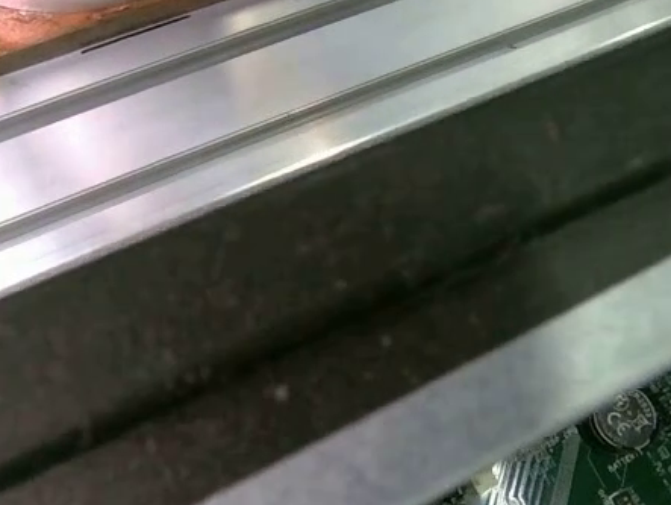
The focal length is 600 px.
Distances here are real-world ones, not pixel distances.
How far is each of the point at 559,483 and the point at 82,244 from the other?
0.172m

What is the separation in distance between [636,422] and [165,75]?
0.201 metres

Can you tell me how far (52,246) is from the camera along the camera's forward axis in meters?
0.199

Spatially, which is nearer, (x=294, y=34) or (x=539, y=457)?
(x=539, y=457)

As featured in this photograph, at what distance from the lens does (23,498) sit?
24 mm

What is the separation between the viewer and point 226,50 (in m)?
0.236

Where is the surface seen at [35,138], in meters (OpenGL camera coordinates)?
(-0.108, 0.041, -0.212)

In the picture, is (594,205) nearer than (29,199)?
Yes

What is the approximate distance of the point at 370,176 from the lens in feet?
0.109

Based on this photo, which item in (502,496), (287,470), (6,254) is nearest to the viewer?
(287,470)

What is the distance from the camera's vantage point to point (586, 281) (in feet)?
0.114

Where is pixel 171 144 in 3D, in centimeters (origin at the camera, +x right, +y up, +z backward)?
(-6.0, 3.9, -21.9)

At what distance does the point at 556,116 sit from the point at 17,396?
0.032 m

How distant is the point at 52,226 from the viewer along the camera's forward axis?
0.663 feet

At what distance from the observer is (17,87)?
218mm

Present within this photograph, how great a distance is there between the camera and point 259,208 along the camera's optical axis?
3.2cm

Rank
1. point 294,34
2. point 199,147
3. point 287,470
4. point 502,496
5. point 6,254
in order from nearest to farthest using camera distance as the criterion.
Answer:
point 287,470 < point 502,496 < point 6,254 < point 199,147 < point 294,34

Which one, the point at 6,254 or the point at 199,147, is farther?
the point at 199,147

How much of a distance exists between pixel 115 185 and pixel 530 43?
0.175 m

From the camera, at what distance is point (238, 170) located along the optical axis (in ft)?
0.718

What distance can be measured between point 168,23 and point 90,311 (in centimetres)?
23.3

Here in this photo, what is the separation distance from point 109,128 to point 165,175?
28 millimetres

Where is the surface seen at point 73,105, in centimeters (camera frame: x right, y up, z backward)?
(-9.7, 5.4, -21.9)
